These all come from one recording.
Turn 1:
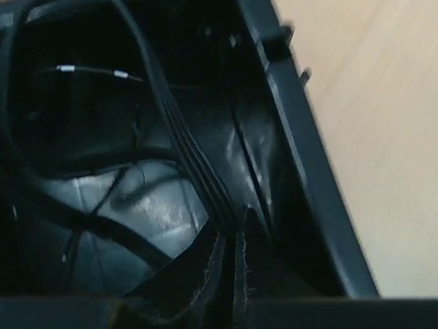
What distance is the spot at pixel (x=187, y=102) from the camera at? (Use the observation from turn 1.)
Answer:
Roughly 17.1 centimeters.
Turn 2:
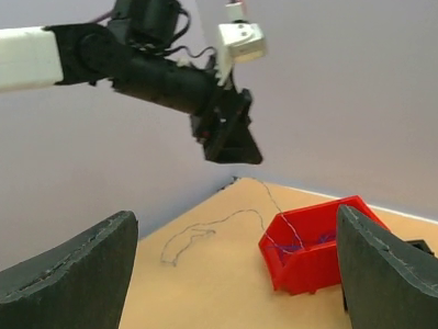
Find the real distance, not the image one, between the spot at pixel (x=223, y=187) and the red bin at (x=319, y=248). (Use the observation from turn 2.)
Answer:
Roughly 48.2 centimeters.
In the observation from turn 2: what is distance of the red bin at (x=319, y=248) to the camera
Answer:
Roughly 58.8 centimeters.
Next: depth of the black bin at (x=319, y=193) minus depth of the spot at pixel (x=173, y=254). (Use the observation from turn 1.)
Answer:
Roughly -7.0 centimeters.
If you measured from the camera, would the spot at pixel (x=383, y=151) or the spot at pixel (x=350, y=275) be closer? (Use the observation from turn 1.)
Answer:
The spot at pixel (x=350, y=275).
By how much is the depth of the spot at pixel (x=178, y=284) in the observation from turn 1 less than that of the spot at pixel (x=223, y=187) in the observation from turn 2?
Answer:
96.6 centimeters.
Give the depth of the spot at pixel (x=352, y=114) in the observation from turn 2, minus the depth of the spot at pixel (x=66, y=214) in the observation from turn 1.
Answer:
58.2 centimeters.
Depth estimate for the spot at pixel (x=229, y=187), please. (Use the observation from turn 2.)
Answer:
Roughly 101.3 centimeters.
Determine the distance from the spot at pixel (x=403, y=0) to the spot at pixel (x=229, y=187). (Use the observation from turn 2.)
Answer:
Roughly 55.2 centimeters.
